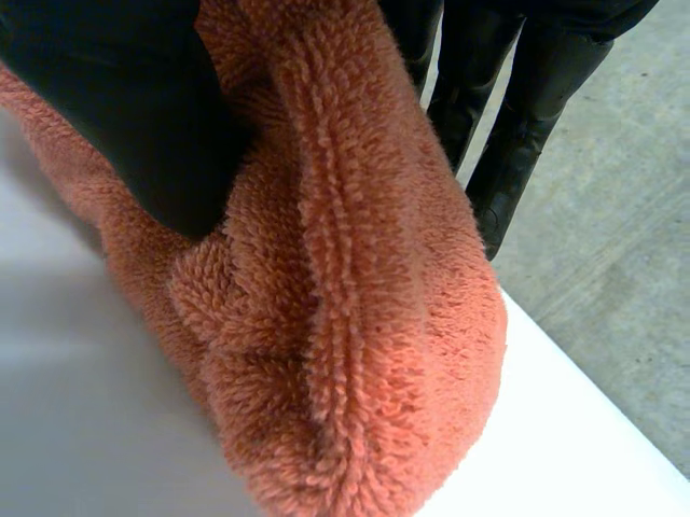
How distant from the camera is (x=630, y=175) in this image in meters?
0.53

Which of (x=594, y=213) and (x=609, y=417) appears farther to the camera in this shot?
(x=594, y=213)

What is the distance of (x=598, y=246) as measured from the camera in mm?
540

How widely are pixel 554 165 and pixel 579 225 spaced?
0.09 meters

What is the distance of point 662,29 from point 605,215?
0.24 m

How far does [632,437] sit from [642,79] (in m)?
0.43

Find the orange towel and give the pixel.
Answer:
[356,324]

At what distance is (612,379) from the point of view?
511 mm

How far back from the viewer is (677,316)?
0.48m

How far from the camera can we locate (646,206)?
51.5 centimetres

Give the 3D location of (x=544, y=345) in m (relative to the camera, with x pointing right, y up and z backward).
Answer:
(0.231, -0.102, -0.480)

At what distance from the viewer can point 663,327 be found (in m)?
0.49

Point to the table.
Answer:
(66, 421)

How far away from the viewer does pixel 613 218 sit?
0.53 metres

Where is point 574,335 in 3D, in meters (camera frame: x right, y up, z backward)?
(0.299, -0.104, -0.543)

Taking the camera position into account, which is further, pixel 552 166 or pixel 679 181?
pixel 552 166

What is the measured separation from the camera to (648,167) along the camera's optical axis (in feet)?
1.71

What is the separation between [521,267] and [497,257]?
3.6cm
